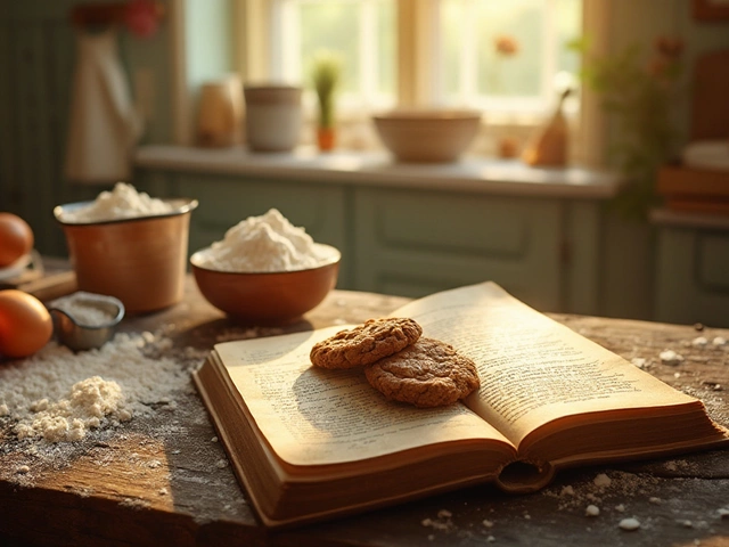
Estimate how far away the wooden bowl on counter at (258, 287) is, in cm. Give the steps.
Opposite edges: (193, 276), (338, 270)
Physical span ≈ 20.6 cm
Span in pixels = sqrt((338 - 193)^2 + (276 - 270)^2) = 145 px
Focal length ≈ 900 px
Distance = focal length * physical span / span in pixels = 900 * 20.6 / 145 = 127.9 cm
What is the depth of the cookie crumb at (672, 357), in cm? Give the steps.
Opposite edges: (659, 355), (683, 359)
Physical span ≈ 3.2 cm
Span in pixels = sqrt((683 - 659)^2 + (359 - 355)^2) = 24 px
Distance = focal length * physical span / span in pixels = 900 * 3.2 / 24 = 120.0 cm
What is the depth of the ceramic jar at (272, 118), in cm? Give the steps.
Opposite edges: (272, 84), (272, 152)
Physical span ≈ 21.1 cm
Span in pixels = 152 - 84 = 68 px
Distance = focal length * physical span / span in pixels = 900 * 21.1 / 68 = 279.3 cm
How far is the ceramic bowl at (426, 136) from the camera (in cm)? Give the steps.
Opposite edges: (374, 123), (480, 123)
Physical span ≈ 29.7 cm
Span in pixels = 480 - 374 = 106 px
Distance = focal length * physical span / span in pixels = 900 * 29.7 / 106 = 252.2 cm
